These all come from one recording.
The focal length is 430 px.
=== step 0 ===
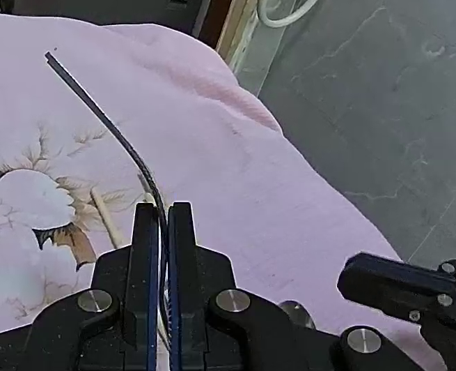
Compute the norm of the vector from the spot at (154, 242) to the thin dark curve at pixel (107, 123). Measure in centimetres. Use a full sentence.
distance from the spot at (154, 242) to the thin dark curve at pixel (107, 123) is roughly 22.9cm
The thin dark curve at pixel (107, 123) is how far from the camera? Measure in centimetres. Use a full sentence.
Relative to the camera, the thin dark curve at pixel (107, 123) sits at a depth of 31.5cm.
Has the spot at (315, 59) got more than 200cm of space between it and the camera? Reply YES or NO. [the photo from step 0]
NO
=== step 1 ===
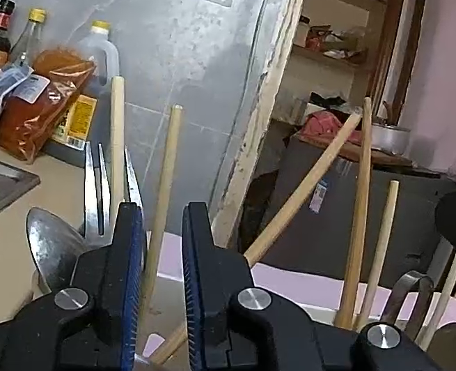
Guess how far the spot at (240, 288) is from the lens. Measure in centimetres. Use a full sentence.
Looking through the camera, the spot at (240, 288) is about 9.3cm away.
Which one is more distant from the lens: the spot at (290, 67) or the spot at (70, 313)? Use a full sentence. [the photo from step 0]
Depth comparison of the spot at (290, 67) and the spot at (70, 313): the farther is the spot at (290, 67).
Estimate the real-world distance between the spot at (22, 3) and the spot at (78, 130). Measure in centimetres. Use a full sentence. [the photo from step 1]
The distance separating the spot at (22, 3) and the spot at (78, 130) is roughly 30.2cm.
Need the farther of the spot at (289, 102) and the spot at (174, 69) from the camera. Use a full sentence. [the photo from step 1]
Of the spot at (289, 102) and the spot at (174, 69), the one with the larger depth is the spot at (289, 102).
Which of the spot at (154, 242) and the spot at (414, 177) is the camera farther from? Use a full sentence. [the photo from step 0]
Looking at the spot at (154, 242) and the spot at (414, 177), the one further back is the spot at (414, 177).
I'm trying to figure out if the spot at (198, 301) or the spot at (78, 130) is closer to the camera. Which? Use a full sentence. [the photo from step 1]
Measured from the camera, the closer of the spot at (198, 301) and the spot at (78, 130) is the spot at (198, 301).
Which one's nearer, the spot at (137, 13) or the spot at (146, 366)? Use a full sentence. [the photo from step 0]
Comparing the spot at (137, 13) and the spot at (146, 366), the smaller distance from the camera belongs to the spot at (146, 366).
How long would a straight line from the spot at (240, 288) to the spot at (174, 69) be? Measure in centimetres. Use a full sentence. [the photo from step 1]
The straight-line distance between the spot at (240, 288) and the spot at (174, 69) is 73.5cm.
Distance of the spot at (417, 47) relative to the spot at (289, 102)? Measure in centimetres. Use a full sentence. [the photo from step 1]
A string stretched from the spot at (289, 102) to the spot at (417, 47) would measure 72.1cm.
